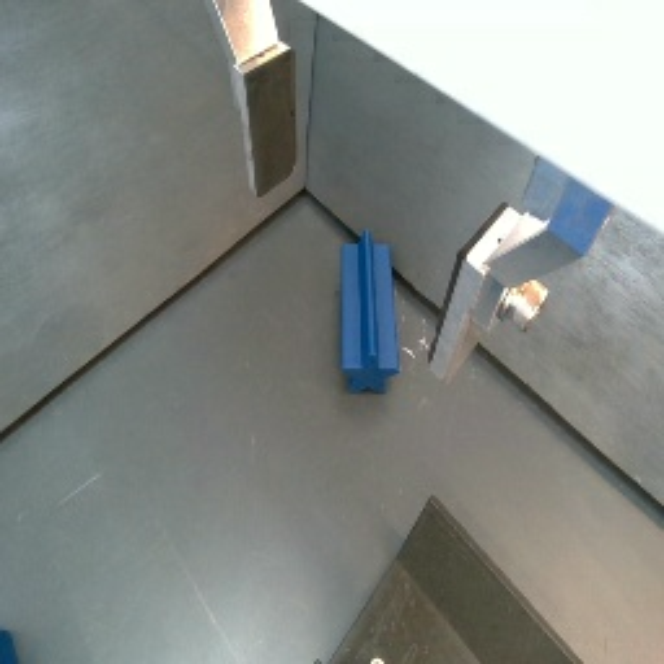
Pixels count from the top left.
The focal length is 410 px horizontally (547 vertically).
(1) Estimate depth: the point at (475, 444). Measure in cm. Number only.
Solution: 30.6
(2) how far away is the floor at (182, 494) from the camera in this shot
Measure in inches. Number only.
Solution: 11.3
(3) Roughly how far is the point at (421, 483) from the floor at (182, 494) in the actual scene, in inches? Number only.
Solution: 6.7
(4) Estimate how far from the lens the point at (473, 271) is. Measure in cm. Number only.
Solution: 10.6
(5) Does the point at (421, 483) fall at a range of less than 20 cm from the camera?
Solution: Nope.
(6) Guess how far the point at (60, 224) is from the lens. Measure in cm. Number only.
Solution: 31.4
